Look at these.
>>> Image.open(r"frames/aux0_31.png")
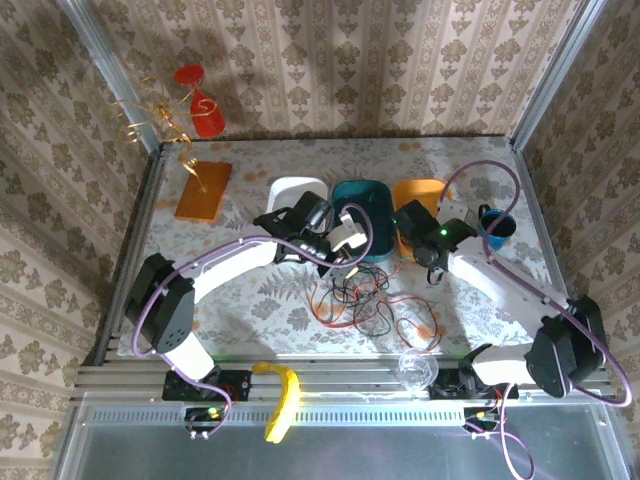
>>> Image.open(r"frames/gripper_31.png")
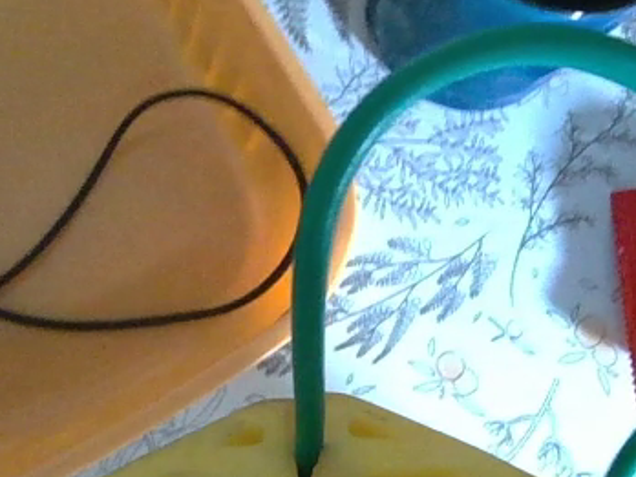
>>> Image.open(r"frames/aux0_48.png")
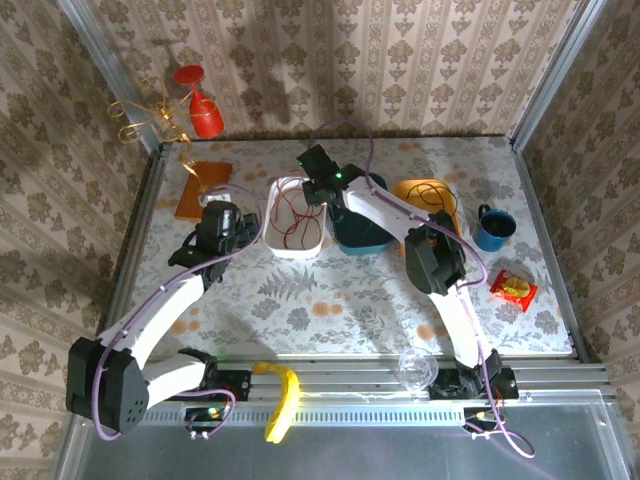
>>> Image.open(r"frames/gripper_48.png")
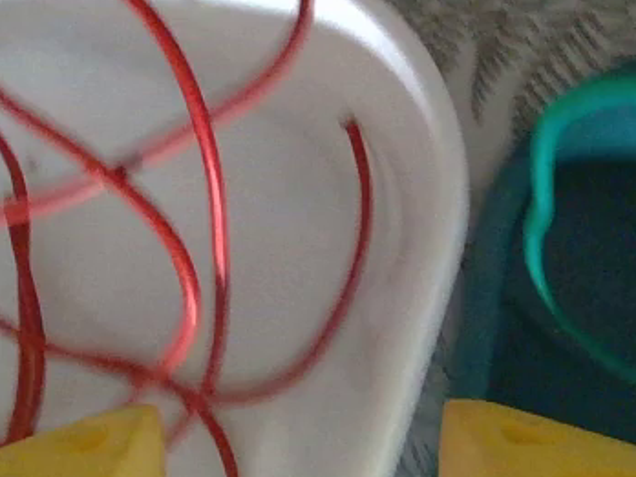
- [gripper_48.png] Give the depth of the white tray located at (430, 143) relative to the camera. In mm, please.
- 138 mm, roughly.
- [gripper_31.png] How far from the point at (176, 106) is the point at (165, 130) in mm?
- 10 mm or so.
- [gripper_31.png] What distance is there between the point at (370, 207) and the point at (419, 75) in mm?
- Estimated: 210 mm.
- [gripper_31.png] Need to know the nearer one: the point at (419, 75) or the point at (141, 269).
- It looks like the point at (419, 75) is nearer.
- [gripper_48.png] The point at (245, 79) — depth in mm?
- Approximately 193 mm.
